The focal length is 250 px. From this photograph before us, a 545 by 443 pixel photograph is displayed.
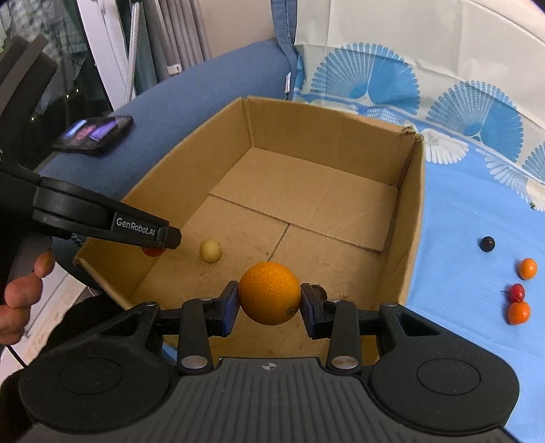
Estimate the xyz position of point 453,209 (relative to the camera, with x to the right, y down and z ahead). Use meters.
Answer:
(0.310, -0.033, 0.350)

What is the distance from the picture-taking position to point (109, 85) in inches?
30.87

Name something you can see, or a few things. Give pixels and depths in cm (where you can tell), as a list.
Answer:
- orange (269, 293): 12.4 cm
- phone (94, 135): 27.3 cm
- open cardboard box (409, 218)
- small yellow fruit (210, 251): 29.5 cm

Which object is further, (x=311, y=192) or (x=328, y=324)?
(x=311, y=192)

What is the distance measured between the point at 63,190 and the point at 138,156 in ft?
0.792

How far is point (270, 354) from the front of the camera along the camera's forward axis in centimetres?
23.5

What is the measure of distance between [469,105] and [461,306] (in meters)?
0.449

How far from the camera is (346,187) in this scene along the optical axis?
0.364m

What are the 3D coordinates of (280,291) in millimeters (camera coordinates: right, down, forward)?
(5, 31, 124)

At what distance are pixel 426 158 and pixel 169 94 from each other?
495 millimetres

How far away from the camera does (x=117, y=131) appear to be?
27.0 cm

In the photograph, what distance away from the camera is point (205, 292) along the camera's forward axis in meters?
0.283

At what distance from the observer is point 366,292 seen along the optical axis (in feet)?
0.860

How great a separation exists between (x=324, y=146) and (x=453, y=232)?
0.247 meters

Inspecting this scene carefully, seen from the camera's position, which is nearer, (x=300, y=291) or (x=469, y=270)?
(x=300, y=291)

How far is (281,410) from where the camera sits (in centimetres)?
4.2

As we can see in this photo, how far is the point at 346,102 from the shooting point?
0.558m
